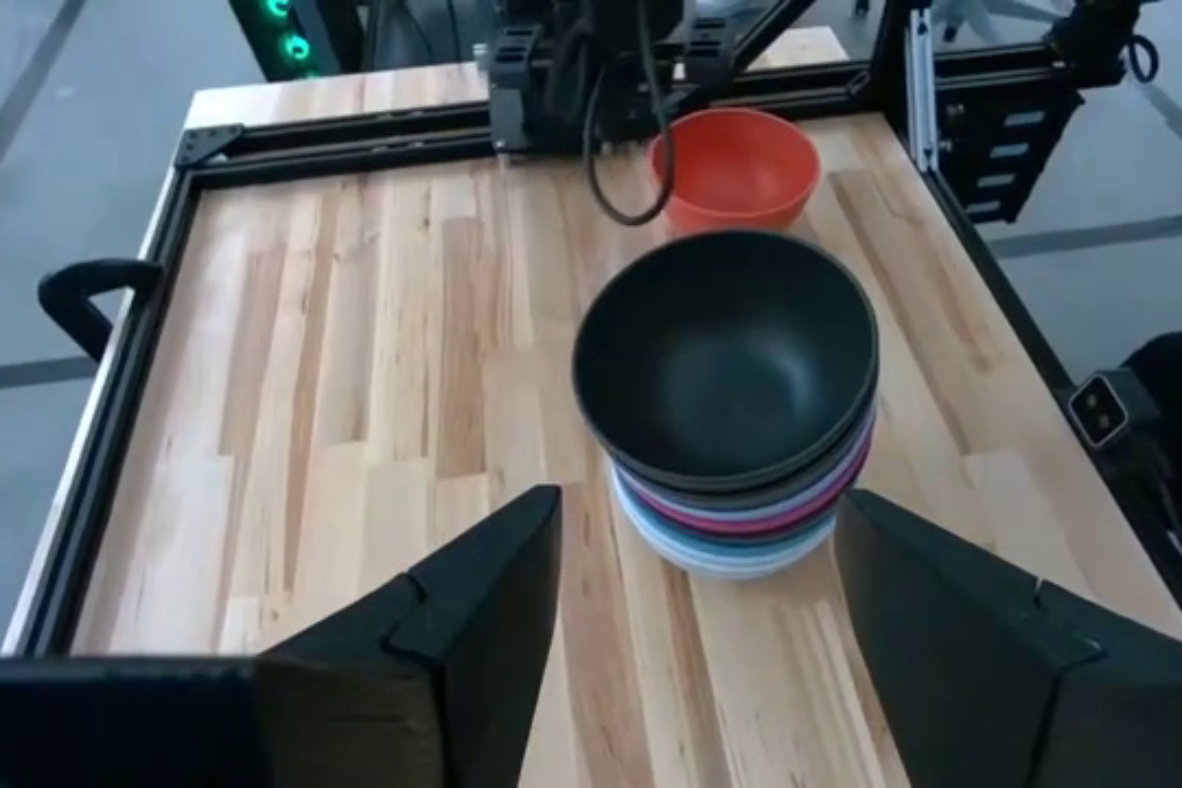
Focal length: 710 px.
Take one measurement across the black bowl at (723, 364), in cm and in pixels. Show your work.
Physical size ≈ 14.7 cm
Opposite edges: (574, 361), (876, 361)
Size in the image = 876 - 574 = 302 px
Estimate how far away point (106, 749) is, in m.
0.035
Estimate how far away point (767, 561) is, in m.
0.395
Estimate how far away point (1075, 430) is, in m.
0.541
